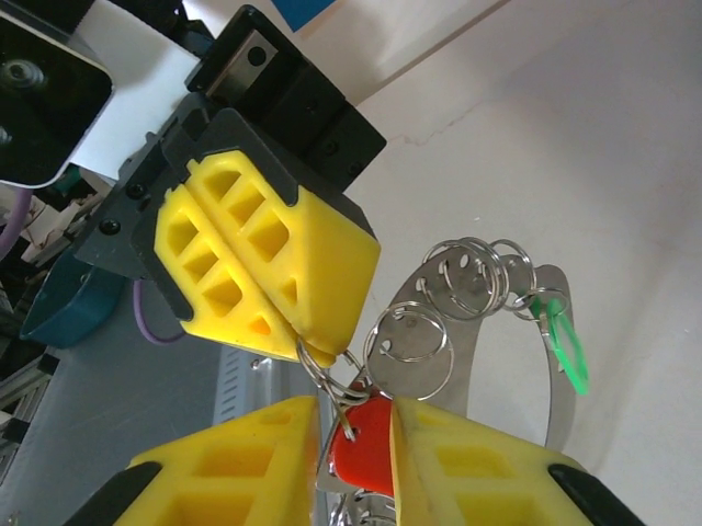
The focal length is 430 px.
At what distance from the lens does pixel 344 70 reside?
2.198ft

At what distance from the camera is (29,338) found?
2.216ft

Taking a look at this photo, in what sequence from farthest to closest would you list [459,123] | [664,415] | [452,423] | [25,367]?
1. [25,367]
2. [459,123]
3. [664,415]
4. [452,423]

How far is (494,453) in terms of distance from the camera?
70 millimetres

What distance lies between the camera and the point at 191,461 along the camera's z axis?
0.211 feet

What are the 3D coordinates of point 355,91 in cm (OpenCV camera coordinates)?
(1.1, -27.6, 69.2)

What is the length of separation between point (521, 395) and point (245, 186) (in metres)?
0.22

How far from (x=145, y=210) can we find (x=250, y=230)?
0.05 m

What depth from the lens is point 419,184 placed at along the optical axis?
17.62 inches

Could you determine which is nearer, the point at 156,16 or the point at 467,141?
the point at 156,16

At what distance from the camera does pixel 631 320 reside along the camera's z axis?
25.0cm

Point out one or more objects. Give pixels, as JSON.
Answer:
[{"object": "red key", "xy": [363, 444]}, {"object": "pale metal band", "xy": [557, 408]}, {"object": "green key", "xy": [567, 349]}]

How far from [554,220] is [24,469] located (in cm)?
68.5

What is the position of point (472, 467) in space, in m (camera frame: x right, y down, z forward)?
(0.021, 0.034, 0.071)

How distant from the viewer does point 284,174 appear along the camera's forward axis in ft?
0.36

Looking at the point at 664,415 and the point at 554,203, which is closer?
the point at 664,415

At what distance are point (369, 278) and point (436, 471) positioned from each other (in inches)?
2.39

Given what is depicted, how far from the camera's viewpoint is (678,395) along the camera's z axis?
216 mm
